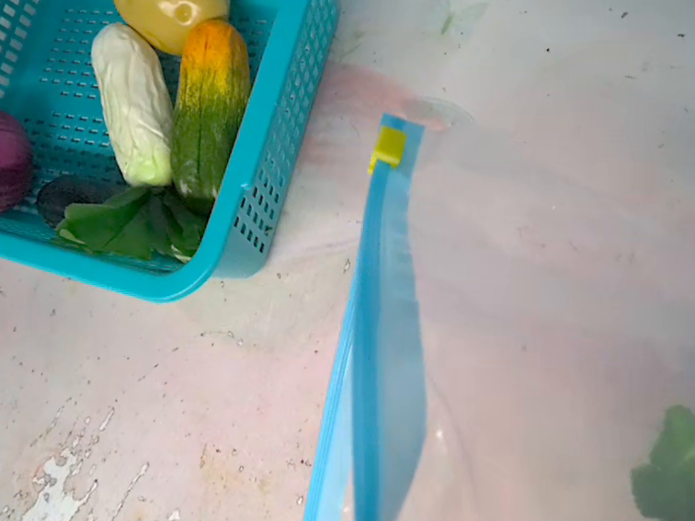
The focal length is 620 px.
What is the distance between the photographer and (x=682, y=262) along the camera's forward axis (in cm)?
32.9

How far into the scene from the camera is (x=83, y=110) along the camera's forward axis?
510mm

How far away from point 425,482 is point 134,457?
0.642 ft

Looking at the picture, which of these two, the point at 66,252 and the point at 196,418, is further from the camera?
the point at 196,418

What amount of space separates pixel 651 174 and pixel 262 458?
274mm

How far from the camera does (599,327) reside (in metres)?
0.334

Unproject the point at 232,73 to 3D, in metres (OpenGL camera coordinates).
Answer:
(-0.075, 0.115, -0.413)

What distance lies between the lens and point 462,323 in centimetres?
36.0

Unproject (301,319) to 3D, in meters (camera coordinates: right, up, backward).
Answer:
(-0.028, -0.036, -0.395)

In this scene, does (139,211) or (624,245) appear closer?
(624,245)

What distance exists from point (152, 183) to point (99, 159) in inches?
3.72

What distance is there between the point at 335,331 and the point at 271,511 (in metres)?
0.107

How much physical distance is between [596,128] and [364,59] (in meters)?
0.160

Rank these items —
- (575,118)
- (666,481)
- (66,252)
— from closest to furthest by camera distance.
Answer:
(666,481) < (66,252) < (575,118)

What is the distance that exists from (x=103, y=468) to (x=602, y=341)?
324mm

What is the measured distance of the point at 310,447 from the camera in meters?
0.371

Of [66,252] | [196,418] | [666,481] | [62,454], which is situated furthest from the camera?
[62,454]

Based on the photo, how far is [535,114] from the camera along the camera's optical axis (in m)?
0.379

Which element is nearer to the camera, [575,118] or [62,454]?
[575,118]

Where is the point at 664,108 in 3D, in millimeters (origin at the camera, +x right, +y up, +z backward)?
(180, 80, -354)

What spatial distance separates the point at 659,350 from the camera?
321 mm

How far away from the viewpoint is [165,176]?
42.2cm

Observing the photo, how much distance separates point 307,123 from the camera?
43.3 centimetres
